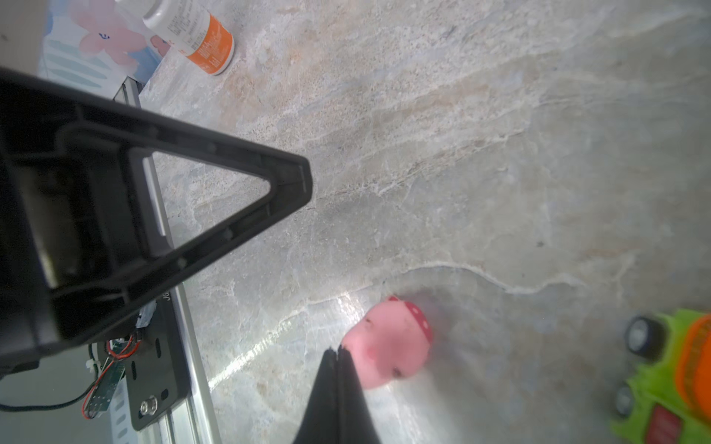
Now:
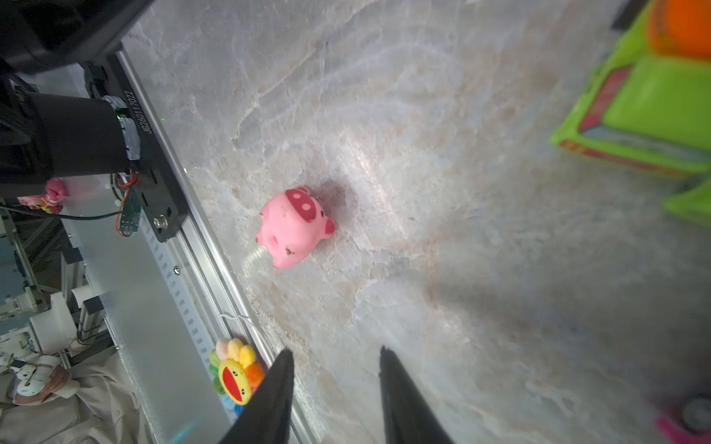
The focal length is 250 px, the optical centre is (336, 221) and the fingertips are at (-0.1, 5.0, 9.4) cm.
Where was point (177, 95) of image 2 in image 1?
[215, 275]
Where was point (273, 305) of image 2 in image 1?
out of view
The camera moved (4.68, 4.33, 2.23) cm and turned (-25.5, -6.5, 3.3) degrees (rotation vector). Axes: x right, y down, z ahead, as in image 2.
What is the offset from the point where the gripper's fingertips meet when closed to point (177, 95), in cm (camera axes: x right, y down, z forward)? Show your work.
In image 1: (215, 275)
Lens distortion: small, but non-square pixels can throw off triangulation
Estimated depth ≈ 19.3 cm
Right of the camera ≈ -12.2 cm
Down from the camera ≈ -9.2 cm
From the fingertips = (right, down, depth) - fingertips = (-12.2, -9.2, 19.3) - (-0.1, 5.0, 9.4) = (-12.1, -14.2, 9.9) cm
Between the fingers? no
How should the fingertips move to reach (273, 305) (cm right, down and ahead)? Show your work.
In image 1: out of view, so can't triangulate
Estimated depth ≈ 18.4 cm
Right of the camera ≈ -4.7 cm
Down from the camera ≈ 5.8 cm
From the fingertips = (right, down, depth) - fingertips = (-4.7, 5.8, 18.4) - (-0.1, 5.0, 9.4) = (-4.6, 0.8, 9.0) cm
Between the fingers? no
